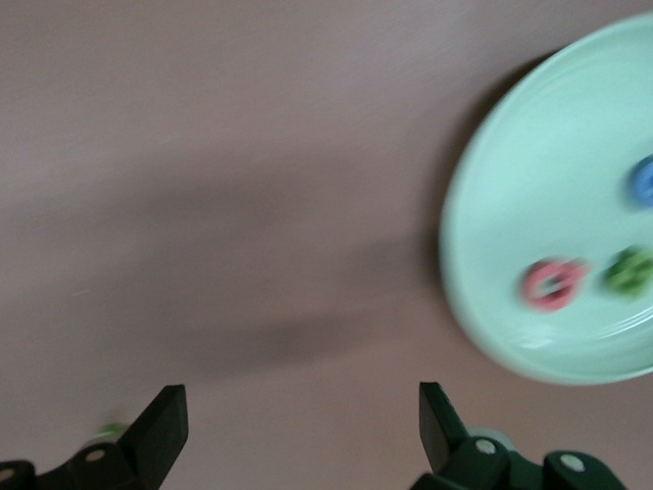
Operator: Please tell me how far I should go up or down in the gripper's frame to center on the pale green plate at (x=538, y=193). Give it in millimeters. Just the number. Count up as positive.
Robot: 83
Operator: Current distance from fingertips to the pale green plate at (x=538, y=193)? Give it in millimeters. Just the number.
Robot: 170
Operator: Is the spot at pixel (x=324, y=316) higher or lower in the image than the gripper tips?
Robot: higher
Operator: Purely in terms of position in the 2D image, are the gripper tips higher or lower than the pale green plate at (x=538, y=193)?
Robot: lower
